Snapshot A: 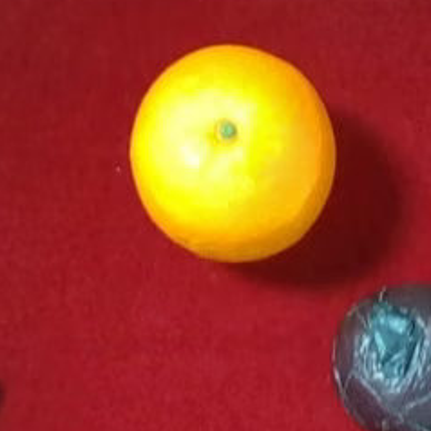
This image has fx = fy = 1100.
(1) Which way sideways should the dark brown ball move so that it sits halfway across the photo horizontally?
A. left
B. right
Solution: A
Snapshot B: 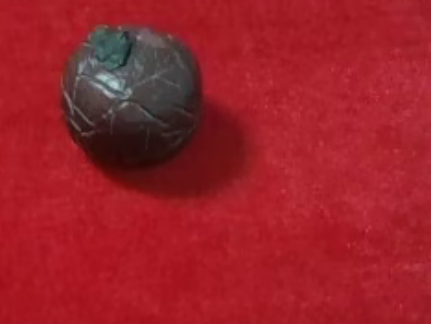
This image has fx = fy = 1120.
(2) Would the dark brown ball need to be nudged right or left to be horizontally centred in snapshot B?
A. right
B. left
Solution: A
